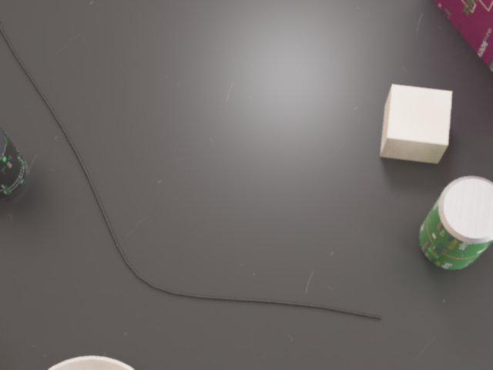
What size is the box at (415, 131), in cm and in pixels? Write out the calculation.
Real span ≈ 7.9 cm
Edges: (412, 159), (420, 88)
Span in the image = sqrt((420 - 412)^2 + (159 - 88)^2) = 71 px
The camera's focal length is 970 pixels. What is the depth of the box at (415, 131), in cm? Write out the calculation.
Distance from the camera = focal length * real span / span in the image = 970 * 7.9 / 71 = 107.9 cm
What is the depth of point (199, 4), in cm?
111.4
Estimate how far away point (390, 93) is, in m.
1.018
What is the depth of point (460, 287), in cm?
101.4
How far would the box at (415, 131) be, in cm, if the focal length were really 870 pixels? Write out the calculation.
Distance from the camera = focal length * real span / span in the image = 870 * 7.9 / 71 = 96.8 cm
